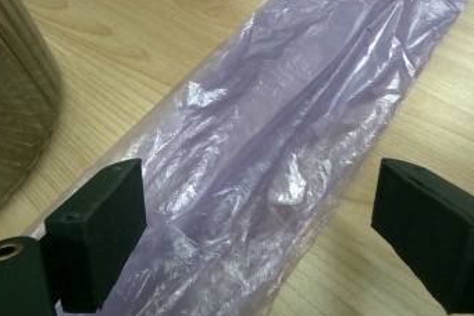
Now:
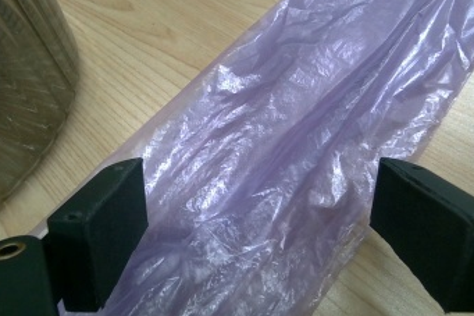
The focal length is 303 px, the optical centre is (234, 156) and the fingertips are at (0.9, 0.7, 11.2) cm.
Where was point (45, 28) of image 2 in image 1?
[27, 56]
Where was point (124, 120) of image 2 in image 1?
[103, 135]
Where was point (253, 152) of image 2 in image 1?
[220, 158]
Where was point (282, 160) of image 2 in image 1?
[241, 163]
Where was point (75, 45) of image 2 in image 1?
[58, 69]
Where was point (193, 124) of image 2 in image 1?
[166, 136]
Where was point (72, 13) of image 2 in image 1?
[55, 39]
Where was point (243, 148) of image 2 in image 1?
[211, 155]
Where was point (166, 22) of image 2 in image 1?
[142, 45]
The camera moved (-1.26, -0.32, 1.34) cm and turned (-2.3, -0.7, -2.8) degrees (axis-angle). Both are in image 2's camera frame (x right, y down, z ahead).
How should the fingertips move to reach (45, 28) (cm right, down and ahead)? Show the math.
Same point in image 1: (27, 56)
Lens distortion: small
Corrected for the turn = (27, 56) rotated by (2.3, 0.7, 2.8) degrees = (35, 33)
Shift in x = 35 - 45 = -10 px
Pixels from centre = 35 - 234 = -199 px
Depth = (focal length · move right - pixels from centre · move ahead) / shift = (303 · (-1.26) - (-199) · 1.34) / (-10) = (-381.78 - (-266.66)) / (-10) = -115.12 / (-10) = 11.5 cm
Right of the camera = (x - centre x) · depth / focal length = (45 - 234) · 11.5 / 303 = -7.2 cm
Down from the camera = (y - centre y) · depth / focal length = (28 - 156) · 11.5 / 303 = -4.9 cm
From the fingertips = (right, down, depth) - fingertips = (-7.2, -4.9, 11.5) - (0.9, 0.7, 11.2) = (-8.1, -5.6, 0.3) cm
Between the fingers? no
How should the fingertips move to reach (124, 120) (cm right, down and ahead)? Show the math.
Same point in image 1: (103, 135)
Lens distortion: small
Corrected for the turn = (103, 135) rotated by (2.3, 0.7, 2.8) degrees = (108, 117)
Shift in x = 108 - 124 = -16 px
Pixels from centre = 108 - 234 = -126 px
Depth = (focal length · move right - pixels from centre · move ahead) / shift = (303 · (-1.26) - (-126) · 1.34) / (-16) = (-381.78 - (-168.84)) / (-16) = -212.94 / (-16) = 13.3 cm
Right of the camera = (x - centre x) · depth / focal length = (124 - 234) · 13.3 / 303 = -4.8 cm
Down from the camera = (y - centre y) · depth / focal length = (120 - 156) · 13.3 / 303 = -1.6 cm
From the fingertips = (right, down, depth) - fingertips = (-4.8, -1.6, 13.3) - (0.9, 0.7, 11.2) = (-5.7, -2.3, 2.1) cm
Between the fingers? no
